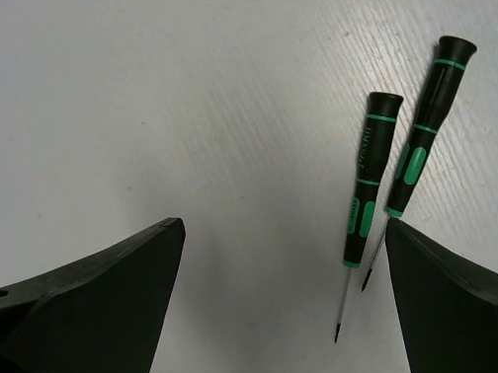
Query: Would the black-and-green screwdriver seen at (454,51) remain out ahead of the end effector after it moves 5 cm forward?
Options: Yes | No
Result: Yes
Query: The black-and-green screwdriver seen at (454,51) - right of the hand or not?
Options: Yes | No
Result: Yes
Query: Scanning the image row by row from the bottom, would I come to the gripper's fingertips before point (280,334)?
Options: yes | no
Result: no
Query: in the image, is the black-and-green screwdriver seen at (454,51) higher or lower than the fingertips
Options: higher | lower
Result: higher
